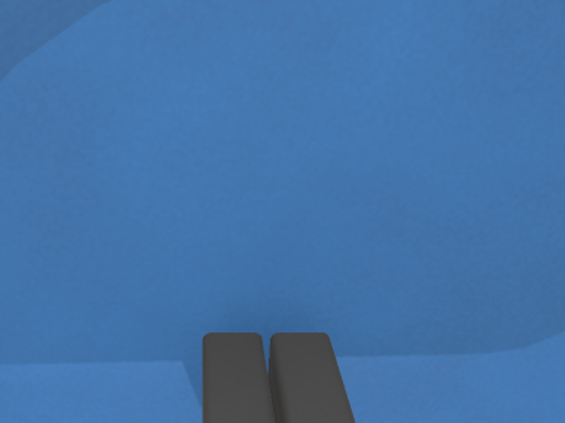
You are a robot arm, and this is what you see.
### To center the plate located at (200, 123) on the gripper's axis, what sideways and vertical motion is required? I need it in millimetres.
Left by 9 millimeters and up by 40 millimeters.

